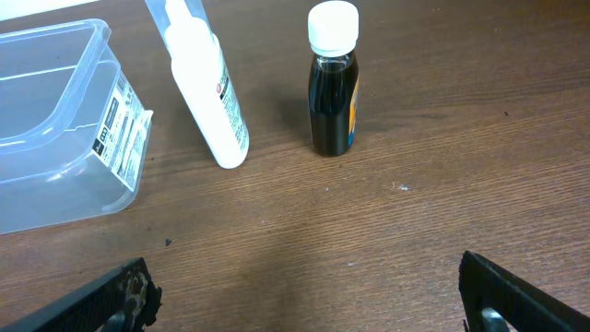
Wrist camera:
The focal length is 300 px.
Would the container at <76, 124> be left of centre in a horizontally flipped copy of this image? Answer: no
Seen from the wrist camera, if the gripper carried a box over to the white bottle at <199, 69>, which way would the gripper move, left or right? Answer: left
